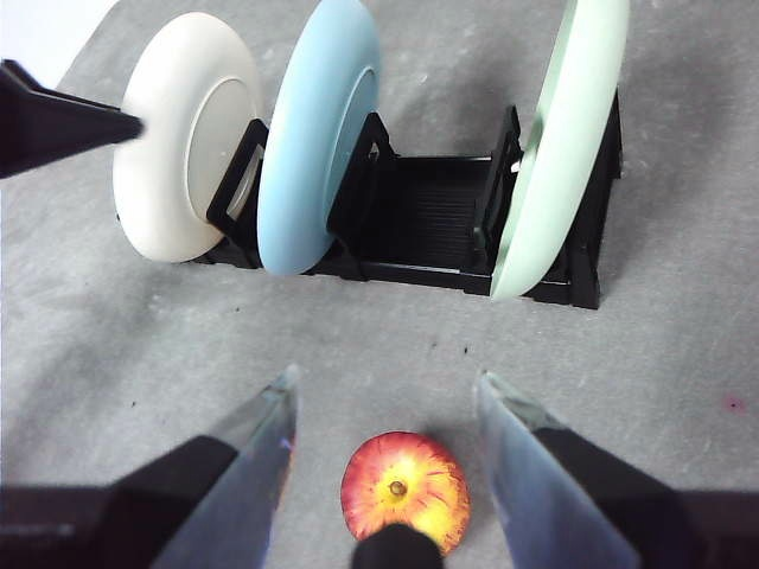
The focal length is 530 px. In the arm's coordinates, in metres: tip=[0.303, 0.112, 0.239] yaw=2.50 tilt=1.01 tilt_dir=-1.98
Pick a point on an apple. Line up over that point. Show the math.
Apple: pixel (403, 487)
Spot straight below the gripper: (521, 533)
Error right in the picture ≈ -0.054 m
Error up in the picture ≈ 0.019 m
Picture right, in the arm's axes = (cos(yaw), sin(yaw)) = (cos(2.50), sin(2.50)) = (-0.801, 0.598)
Picture up, in the arm's axes = (-sin(yaw), cos(yaw)) = (-0.598, -0.801)
Move = error right * picture right + error up * picture up = -0.054 * (-0.801, 0.598) + 0.019 * (-0.598, -0.801) = (0.032, -0.048) m
Goal = tip + move = (0.303, 0.112) + (0.032, -0.048) = (0.335, 0.064) m
Distance to move = sqrt(0.032^2 + (-0.048)^2) = 0.058 m
Lined up before moving (within 0.02 m)? 0.058 >= 0.02, so no
